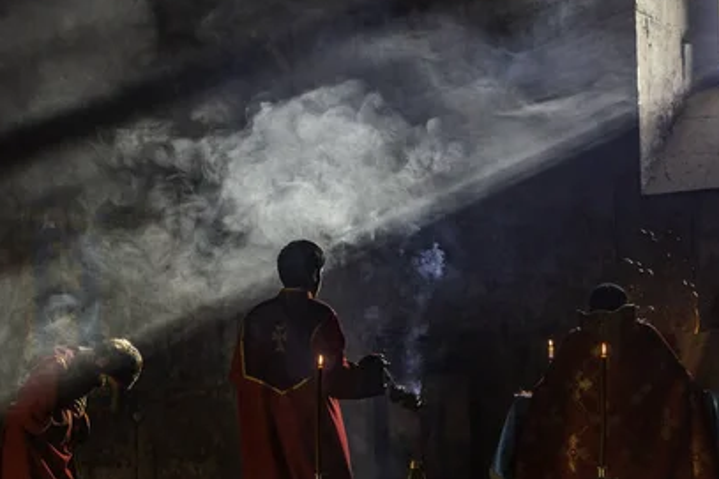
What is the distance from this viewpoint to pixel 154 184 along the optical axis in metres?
11.7

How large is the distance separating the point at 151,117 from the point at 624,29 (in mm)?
2878

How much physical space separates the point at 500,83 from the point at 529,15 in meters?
0.43

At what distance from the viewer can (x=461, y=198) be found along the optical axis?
11035 mm

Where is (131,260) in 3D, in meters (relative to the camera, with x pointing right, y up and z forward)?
(-1.35, -0.13, 11.69)

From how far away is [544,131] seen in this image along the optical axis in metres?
11.0

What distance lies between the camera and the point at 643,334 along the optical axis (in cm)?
882

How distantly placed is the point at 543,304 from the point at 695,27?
78.6 inches

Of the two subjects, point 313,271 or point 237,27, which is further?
point 237,27

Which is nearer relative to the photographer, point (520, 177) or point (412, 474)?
point (412, 474)

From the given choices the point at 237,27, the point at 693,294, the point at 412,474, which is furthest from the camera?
the point at 237,27

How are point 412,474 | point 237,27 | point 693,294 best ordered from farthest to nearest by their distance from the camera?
point 237,27
point 693,294
point 412,474

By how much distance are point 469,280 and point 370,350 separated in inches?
26.9

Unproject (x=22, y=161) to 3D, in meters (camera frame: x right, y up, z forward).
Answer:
(-2.05, 0.47, 11.94)

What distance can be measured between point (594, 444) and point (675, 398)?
45 cm

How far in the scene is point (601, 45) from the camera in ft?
36.0

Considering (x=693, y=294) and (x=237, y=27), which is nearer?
(x=693, y=294)

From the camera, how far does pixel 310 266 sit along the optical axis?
8.83m

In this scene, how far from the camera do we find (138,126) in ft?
38.6

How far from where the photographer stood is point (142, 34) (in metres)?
11.9

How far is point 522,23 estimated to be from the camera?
36.5 feet

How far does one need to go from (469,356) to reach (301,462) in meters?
2.39

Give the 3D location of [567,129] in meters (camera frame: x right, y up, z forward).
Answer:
(1.16, 0.61, 10.92)
